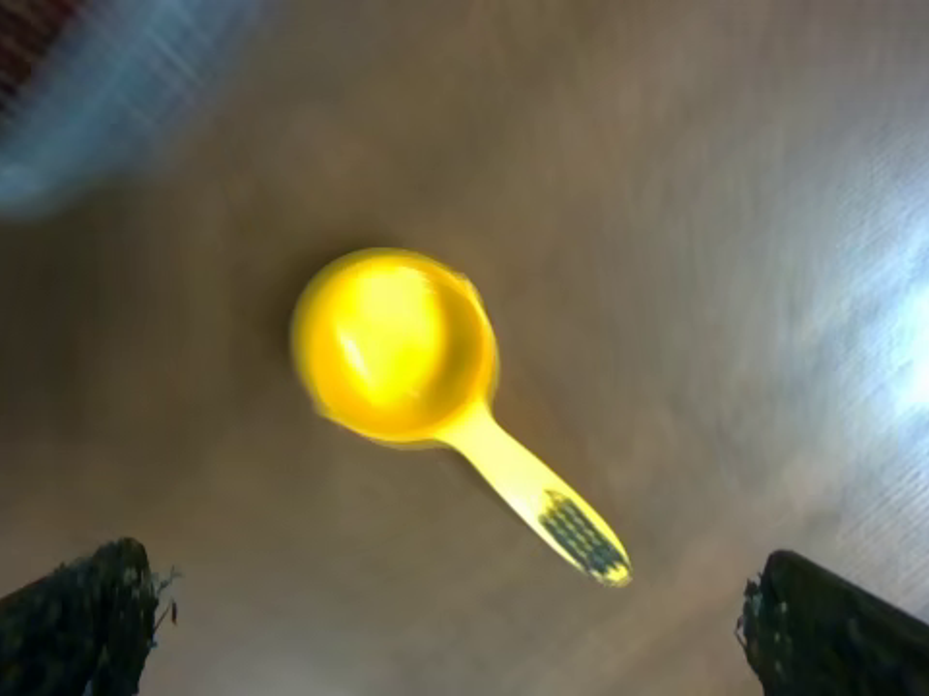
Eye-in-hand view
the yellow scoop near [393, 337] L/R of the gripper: Left
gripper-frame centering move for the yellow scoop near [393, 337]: Left: 1.0 inches; down: 1.0 inches
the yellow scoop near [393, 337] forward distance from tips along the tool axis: 5.8 inches
